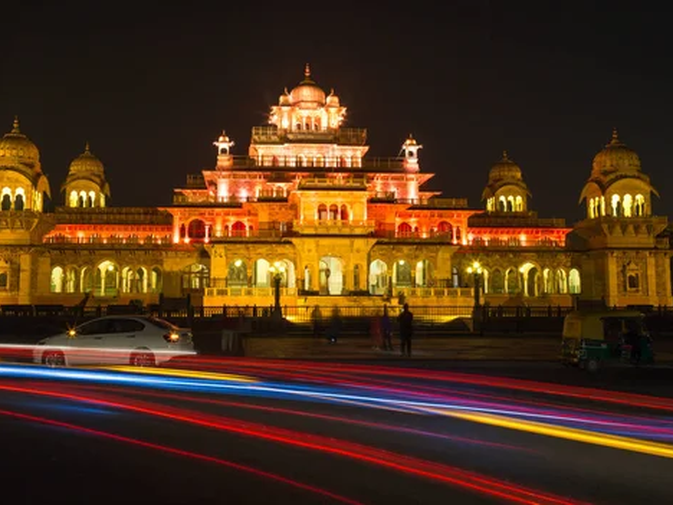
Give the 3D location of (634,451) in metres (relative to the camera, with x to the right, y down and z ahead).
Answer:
(3.88, 2.58, 8.67)

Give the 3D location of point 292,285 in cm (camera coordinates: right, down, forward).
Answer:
(-356, 268, 5306)

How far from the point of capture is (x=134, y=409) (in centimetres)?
1103

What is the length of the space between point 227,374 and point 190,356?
107 inches

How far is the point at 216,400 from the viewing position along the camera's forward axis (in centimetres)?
1205

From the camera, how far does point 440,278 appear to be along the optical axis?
54.3 meters

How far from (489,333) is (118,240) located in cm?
3703

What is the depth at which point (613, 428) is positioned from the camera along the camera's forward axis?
33.1ft

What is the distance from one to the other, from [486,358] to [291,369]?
692 cm

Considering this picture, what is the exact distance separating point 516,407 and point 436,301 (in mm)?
34316

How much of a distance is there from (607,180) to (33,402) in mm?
57683

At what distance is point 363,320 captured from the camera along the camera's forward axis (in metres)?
38.6

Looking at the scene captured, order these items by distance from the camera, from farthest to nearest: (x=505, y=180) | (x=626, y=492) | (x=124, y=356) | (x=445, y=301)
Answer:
(x=505, y=180) → (x=445, y=301) → (x=124, y=356) → (x=626, y=492)

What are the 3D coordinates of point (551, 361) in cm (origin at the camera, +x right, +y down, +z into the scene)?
(664, 338, 2054)

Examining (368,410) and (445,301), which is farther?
(445,301)

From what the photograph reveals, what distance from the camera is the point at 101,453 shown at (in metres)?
8.07

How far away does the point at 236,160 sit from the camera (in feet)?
194

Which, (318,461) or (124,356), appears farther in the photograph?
(124,356)

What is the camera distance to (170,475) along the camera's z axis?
7170mm

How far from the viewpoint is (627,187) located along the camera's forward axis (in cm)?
6006

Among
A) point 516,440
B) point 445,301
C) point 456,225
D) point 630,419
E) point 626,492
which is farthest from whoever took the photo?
point 456,225

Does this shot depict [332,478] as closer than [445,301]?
Yes

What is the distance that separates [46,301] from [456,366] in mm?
46189
